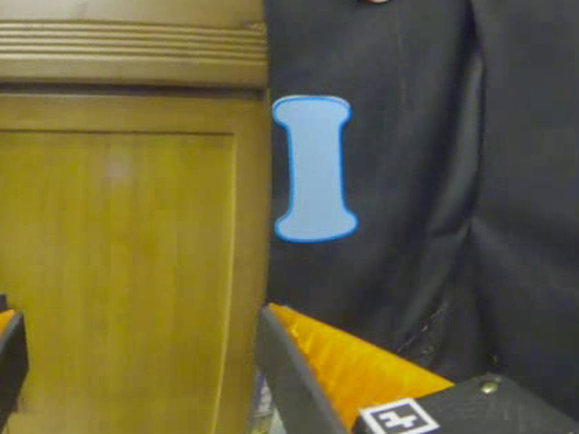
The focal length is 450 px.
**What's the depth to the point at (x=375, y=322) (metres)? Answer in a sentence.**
The point at (x=375, y=322) has a depth from the camera of 0.961 m.

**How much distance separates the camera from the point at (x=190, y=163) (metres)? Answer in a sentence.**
The point at (x=190, y=163) sits 0.379 m from the camera.

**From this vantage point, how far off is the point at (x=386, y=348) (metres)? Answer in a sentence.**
In this image, the depth of the point at (x=386, y=348) is roughly 0.999 m.

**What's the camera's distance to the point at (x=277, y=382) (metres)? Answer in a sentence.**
Measured from the camera, the point at (x=277, y=382) is 0.143 m away.

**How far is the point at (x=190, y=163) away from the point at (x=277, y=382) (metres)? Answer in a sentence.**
The vector from the point at (x=190, y=163) to the point at (x=277, y=382) has a length of 0.278 m.

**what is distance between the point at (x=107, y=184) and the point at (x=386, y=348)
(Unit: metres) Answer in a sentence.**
The straight-line distance between the point at (x=107, y=184) and the point at (x=386, y=348) is 0.851 m.

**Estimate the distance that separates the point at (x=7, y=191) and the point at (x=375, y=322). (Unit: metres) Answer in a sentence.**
The distance from the point at (x=7, y=191) to the point at (x=375, y=322) is 0.828 m.

